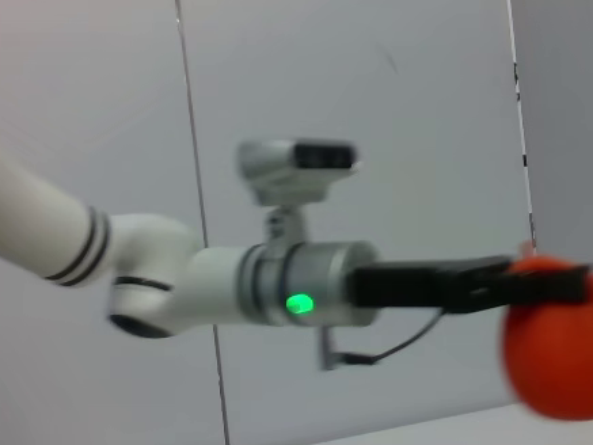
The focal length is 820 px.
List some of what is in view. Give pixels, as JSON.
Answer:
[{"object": "orange", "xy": [580, 339]}]

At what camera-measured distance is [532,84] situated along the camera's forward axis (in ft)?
3.210

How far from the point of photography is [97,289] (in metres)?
0.871

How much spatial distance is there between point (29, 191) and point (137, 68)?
0.358 meters

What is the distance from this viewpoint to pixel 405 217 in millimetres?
964

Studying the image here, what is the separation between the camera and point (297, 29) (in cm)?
93.5

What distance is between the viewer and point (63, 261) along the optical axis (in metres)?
0.577

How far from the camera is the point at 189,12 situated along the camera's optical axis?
2.962 ft

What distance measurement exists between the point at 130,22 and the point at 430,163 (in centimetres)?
37.2

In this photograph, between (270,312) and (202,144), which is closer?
(270,312)

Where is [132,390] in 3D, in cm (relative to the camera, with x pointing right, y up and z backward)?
(-17.0, -17.5, -87.6)

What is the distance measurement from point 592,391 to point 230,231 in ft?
1.697

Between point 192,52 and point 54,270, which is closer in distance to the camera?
point 54,270

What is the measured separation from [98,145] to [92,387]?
0.249 meters

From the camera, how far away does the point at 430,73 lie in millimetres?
978

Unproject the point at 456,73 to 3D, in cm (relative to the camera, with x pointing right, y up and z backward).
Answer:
(19.4, 18.0, -98.6)

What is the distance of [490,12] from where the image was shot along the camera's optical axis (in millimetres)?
1001

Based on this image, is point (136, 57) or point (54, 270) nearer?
point (54, 270)
